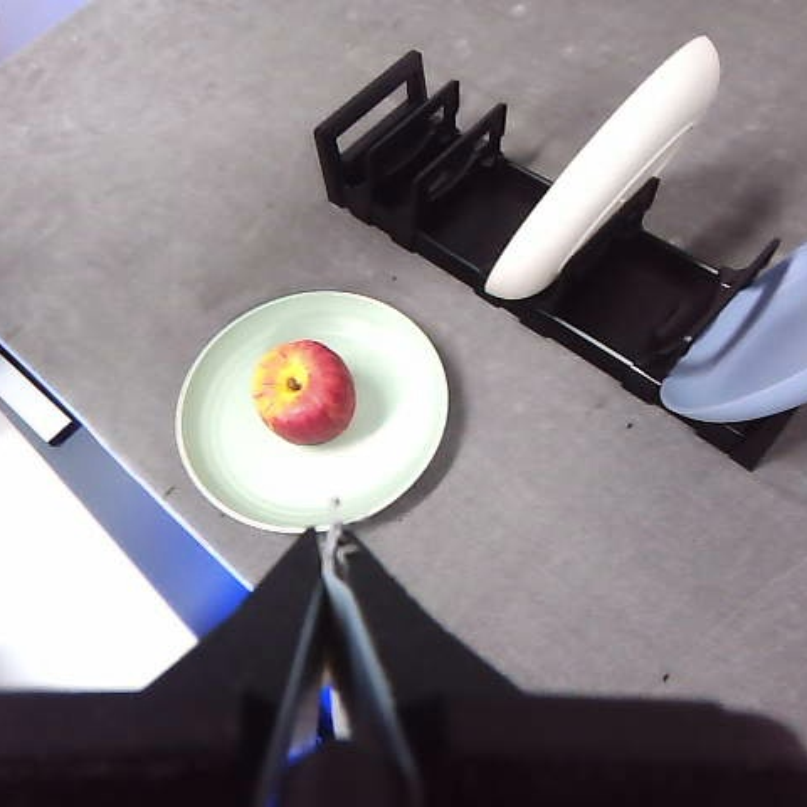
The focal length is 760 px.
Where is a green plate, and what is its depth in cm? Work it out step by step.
Location: (276, 486)
Edge pixels: (176, 437), (447, 383)
Span in pixels = √((447 − 176)² + (437 − 383)²) = 276 px
Physical span ≈ 19.9 cm
Depth = focal length × physical span / span in pixels = 760 × 19.9 / 276 = 54.8 cm
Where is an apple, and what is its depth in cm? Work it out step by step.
Location: (303, 385)
Edge pixels: (303, 340), (303, 444)
Span in pixels = 444 − 340 = 104 px
Physical span ≈ 7.1 cm
Depth = focal length × physical span / span in pixels = 760 × 7.1 / 104 = 51.9 cm
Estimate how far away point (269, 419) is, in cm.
50.6
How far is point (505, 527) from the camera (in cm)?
50.2
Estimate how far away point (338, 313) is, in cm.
59.3
